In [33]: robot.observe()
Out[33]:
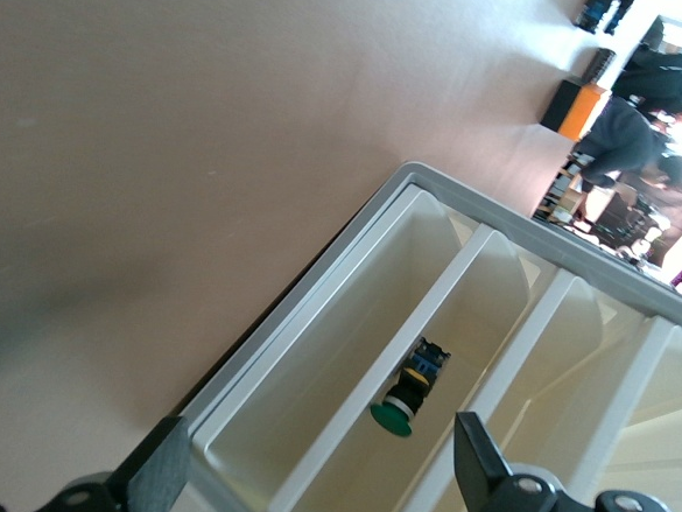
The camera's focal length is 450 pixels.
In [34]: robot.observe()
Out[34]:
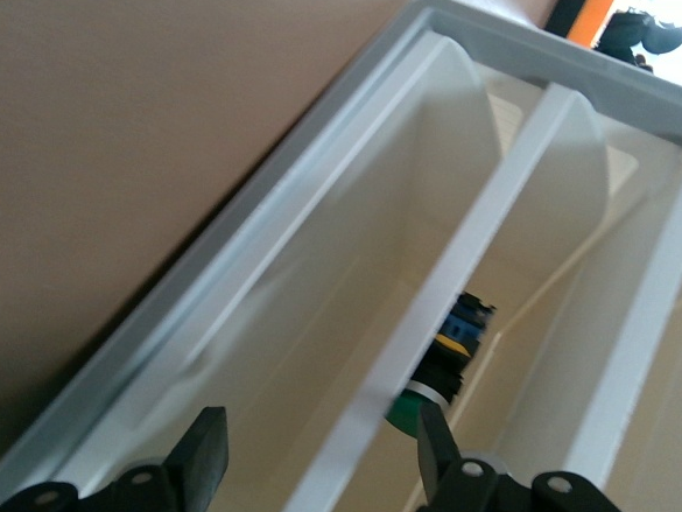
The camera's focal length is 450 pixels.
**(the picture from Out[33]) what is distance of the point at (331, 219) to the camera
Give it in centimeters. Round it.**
33 cm

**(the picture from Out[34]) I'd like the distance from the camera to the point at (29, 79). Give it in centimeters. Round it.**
10 cm

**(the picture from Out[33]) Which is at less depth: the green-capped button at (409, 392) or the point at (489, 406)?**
the point at (489, 406)

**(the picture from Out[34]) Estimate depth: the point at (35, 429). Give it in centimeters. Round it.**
15 cm

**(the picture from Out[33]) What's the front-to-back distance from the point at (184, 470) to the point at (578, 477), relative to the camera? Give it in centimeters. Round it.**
12 cm

